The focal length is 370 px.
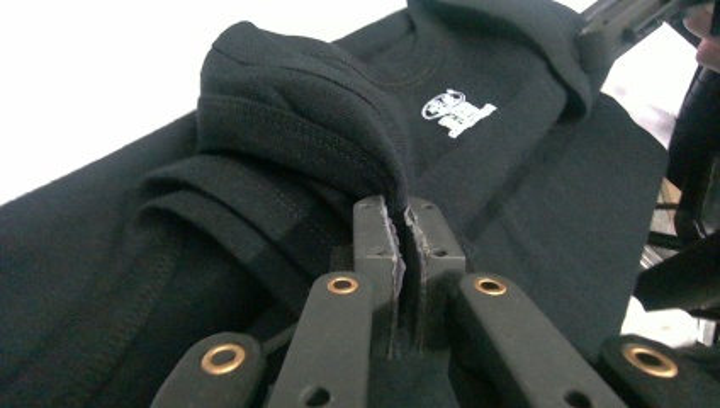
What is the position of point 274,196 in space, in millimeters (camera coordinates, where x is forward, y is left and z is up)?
(105, 25, 2)

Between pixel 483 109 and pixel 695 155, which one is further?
pixel 695 155

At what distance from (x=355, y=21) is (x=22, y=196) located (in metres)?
0.18

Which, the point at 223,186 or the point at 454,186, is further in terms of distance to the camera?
the point at 454,186

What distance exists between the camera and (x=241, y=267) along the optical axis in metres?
0.11

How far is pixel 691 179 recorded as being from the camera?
827mm

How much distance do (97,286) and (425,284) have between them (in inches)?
4.01

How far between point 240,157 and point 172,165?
19mm

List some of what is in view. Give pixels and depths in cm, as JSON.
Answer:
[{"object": "T-shirt", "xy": [281, 128], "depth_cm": 10.4}]

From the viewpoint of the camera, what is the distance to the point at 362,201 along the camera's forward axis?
10.6cm

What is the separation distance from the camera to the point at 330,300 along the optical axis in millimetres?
67

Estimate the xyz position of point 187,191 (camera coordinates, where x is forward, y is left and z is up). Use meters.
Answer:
(0.103, 0.048, 0.004)

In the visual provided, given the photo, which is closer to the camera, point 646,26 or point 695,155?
point 646,26

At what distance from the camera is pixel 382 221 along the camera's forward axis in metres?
0.09

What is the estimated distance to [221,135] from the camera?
0.356 feet

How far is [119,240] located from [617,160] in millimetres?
282

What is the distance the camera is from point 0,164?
4.76 inches

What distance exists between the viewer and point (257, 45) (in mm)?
119
